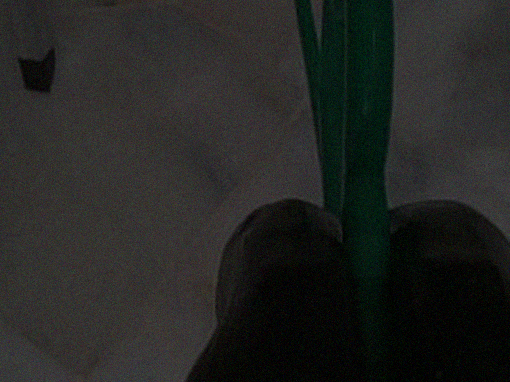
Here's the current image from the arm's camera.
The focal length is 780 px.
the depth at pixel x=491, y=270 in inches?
Approx. 2.8 inches

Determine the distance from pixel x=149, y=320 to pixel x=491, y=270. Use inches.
Approx. 23.4 inches

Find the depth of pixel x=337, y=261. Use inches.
Approx. 2.9 inches

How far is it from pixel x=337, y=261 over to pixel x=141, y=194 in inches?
Approx. 23.4 inches

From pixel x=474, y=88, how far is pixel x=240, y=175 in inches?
Approx. 8.5 inches

